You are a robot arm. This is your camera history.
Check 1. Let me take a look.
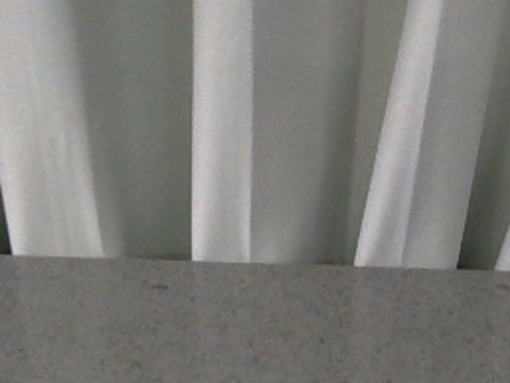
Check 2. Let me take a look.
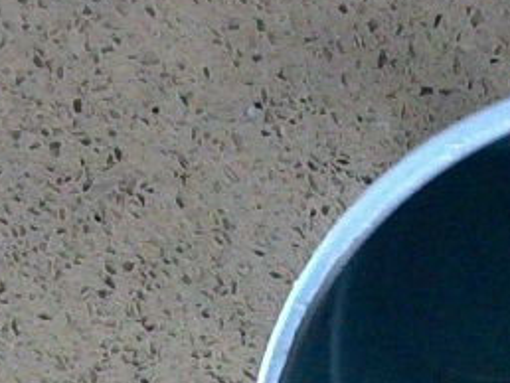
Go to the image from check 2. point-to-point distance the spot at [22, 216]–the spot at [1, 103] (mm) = 27
